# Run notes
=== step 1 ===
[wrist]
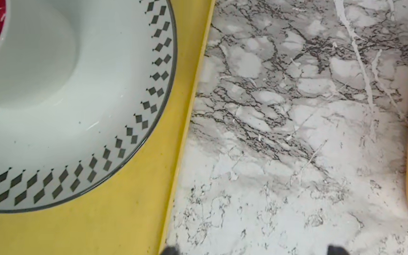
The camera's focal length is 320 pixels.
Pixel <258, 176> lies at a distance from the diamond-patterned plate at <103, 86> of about 14 centimeters.
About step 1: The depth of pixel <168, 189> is 26 centimeters.
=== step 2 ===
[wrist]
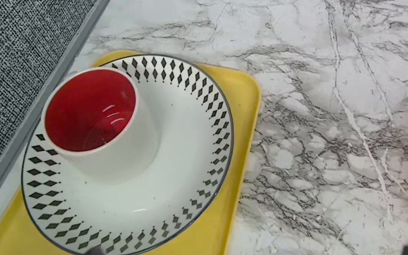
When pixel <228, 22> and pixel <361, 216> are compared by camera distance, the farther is pixel <228, 22>.
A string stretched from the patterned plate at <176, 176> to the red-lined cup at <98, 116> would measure 10 centimeters.
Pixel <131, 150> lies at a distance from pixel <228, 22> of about 23 centimeters.
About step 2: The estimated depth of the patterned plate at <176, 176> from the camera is 34 centimeters.
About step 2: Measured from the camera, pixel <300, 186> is 33 centimeters away.
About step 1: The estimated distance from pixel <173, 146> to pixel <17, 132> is 11 centimeters.
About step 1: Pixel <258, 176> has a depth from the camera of 26 centimeters.
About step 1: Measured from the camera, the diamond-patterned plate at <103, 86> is 26 centimeters away.
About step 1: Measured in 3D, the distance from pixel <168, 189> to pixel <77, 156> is 7 centimeters.
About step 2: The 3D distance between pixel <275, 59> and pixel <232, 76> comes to 6 centimeters.
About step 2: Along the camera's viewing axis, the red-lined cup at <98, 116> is 34 centimeters out.
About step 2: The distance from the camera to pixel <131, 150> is 30 centimeters.
